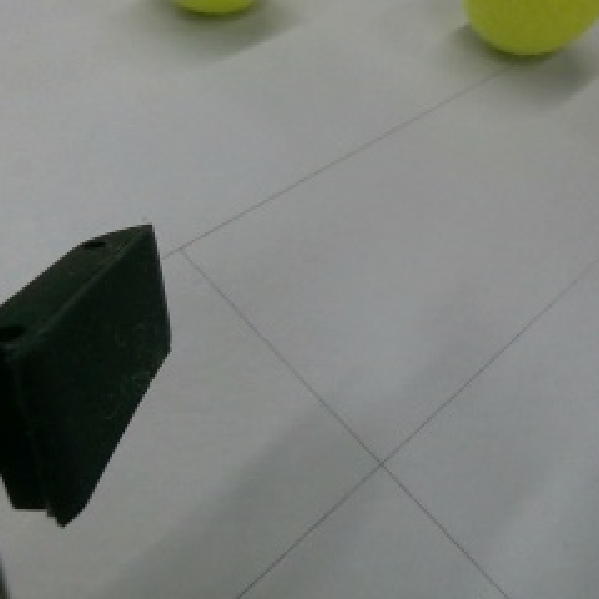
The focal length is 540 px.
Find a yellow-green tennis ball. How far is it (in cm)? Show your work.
Location: (527, 28)
Opposite edges: (472, 27), (590, 27)
Apparent size = 590 - 472 = 118 px
Real size ~ 5.0 cm
Distance from the camera = focal length * real size / apparent size = 540 * 5.0 / 118 = 22.9 cm
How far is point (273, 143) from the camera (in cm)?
20.7
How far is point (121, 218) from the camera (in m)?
0.179
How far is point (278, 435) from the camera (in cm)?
13.9
